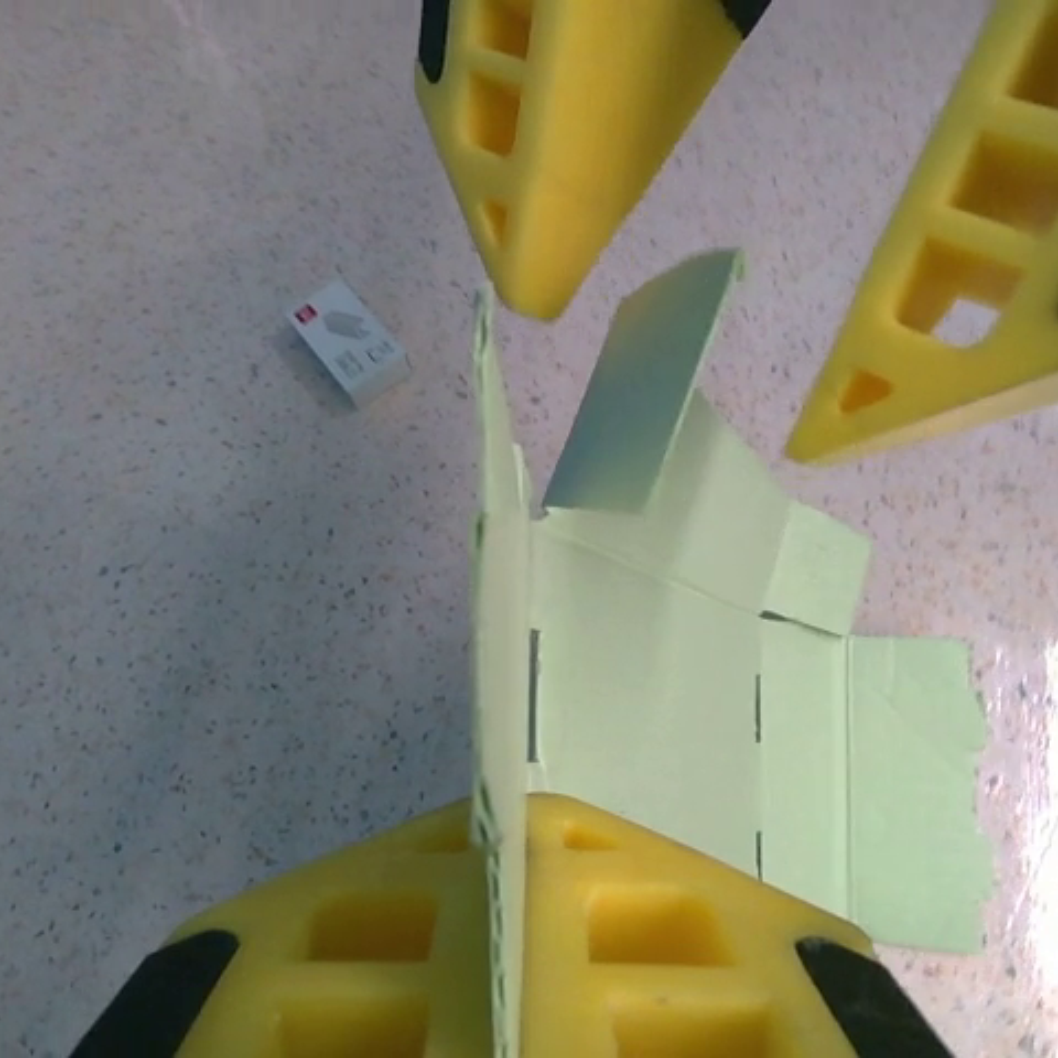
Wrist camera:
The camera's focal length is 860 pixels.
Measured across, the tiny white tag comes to 0.03 metres.
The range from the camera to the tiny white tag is 0.37 metres.
